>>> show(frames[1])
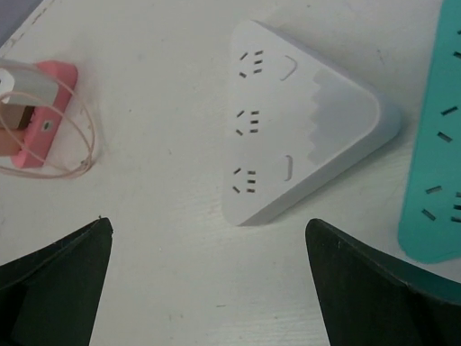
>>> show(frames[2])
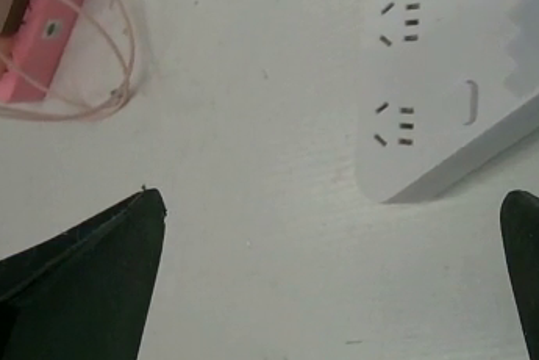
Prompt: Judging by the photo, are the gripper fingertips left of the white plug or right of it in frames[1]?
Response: left

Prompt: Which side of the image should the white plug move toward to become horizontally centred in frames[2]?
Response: left

